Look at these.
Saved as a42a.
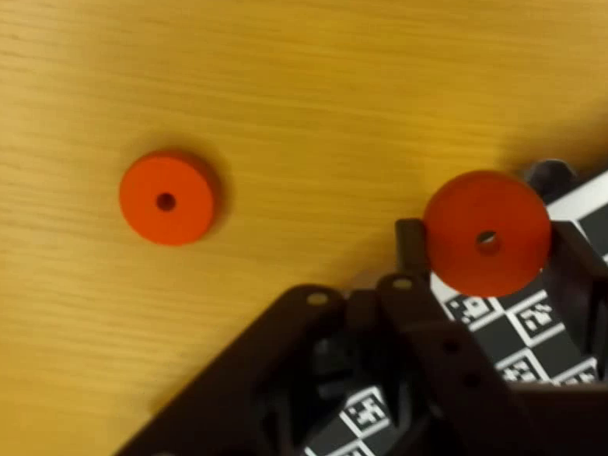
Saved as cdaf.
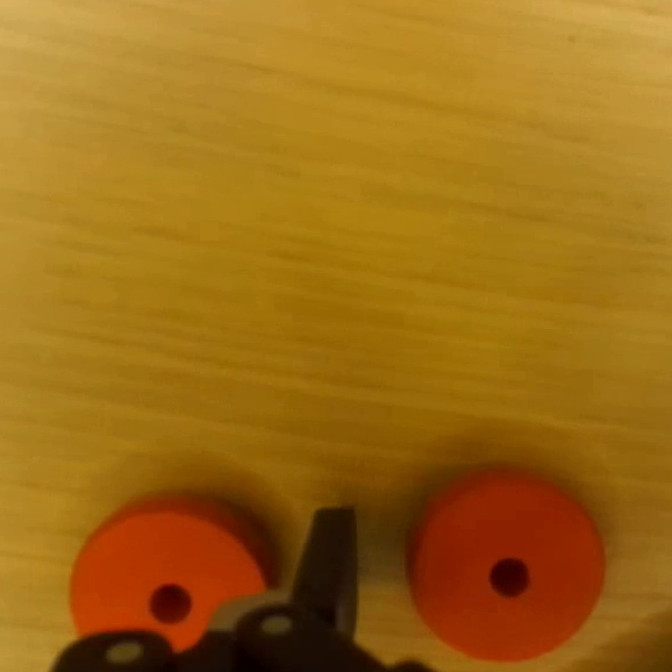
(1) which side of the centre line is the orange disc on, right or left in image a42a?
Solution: right
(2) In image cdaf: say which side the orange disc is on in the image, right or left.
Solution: right
